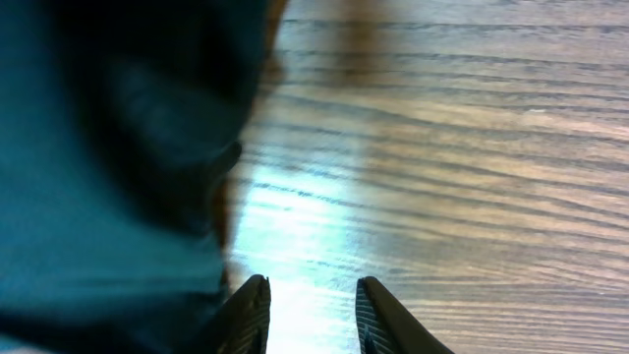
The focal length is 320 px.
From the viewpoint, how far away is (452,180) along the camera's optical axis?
11.4 cm

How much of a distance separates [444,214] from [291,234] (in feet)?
0.198

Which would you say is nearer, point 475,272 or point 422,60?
point 422,60

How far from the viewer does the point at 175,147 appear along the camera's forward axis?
10.1 centimetres

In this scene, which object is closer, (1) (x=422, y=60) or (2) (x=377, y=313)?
(2) (x=377, y=313)

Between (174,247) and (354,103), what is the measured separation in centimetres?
8.1

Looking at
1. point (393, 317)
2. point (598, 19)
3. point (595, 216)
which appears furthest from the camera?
point (595, 216)

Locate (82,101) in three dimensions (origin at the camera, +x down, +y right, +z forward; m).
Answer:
(-0.020, -0.064, 0.088)

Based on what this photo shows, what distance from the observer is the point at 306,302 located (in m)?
0.150

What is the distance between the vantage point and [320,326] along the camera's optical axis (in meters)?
0.158

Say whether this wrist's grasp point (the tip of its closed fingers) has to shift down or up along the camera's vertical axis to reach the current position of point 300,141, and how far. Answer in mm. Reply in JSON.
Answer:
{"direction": "up", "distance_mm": 47}

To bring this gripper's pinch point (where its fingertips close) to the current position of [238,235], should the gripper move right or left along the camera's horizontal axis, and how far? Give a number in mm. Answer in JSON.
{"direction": "left", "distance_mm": 30}

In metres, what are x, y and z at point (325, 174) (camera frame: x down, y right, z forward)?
(0.000, 0.005, 0.116)

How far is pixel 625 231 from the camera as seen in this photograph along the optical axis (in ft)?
0.397

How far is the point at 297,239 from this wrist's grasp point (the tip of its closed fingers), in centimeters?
3.8

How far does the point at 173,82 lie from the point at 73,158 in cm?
3.6

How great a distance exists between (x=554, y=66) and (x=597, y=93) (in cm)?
1.7

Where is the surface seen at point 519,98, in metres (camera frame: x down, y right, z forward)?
(-0.024, 0.065, 0.099)

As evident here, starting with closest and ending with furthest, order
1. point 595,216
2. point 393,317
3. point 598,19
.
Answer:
point 393,317 < point 598,19 < point 595,216

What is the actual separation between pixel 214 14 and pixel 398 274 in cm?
12.0

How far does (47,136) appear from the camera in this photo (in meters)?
0.086

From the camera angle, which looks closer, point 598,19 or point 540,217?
point 598,19

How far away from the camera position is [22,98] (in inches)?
3.24

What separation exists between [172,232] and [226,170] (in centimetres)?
2.9

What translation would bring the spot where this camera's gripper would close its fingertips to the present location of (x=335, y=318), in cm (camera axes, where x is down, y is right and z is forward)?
(3.4, 1.2, 6.0)

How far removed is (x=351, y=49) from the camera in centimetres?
9.5

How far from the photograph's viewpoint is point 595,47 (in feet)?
0.298
